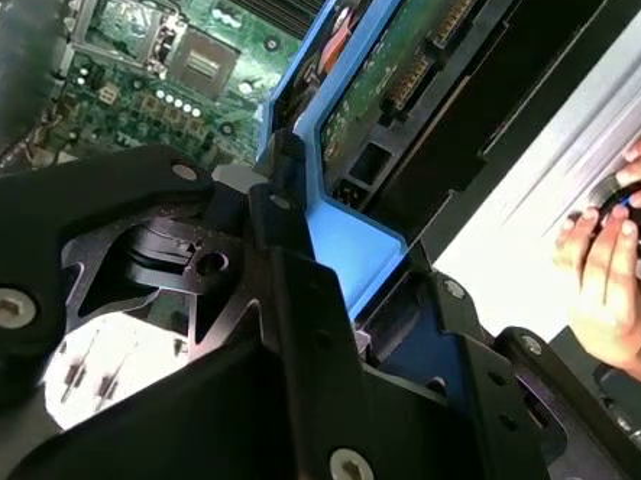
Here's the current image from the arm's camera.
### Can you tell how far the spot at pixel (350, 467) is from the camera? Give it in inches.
2.6

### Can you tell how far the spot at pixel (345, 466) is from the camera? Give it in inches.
2.6

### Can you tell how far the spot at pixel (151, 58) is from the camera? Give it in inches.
16.0

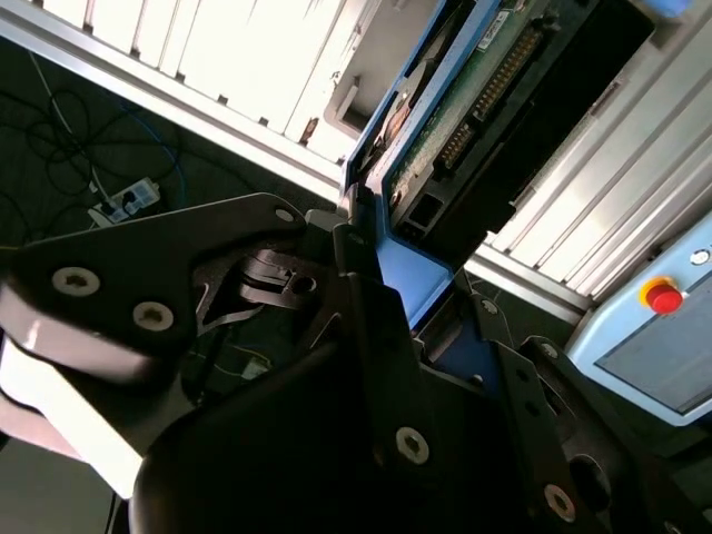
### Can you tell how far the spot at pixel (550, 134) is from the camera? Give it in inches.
4.3

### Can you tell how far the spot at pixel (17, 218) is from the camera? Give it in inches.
52.8

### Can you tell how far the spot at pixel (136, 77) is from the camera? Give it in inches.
14.9

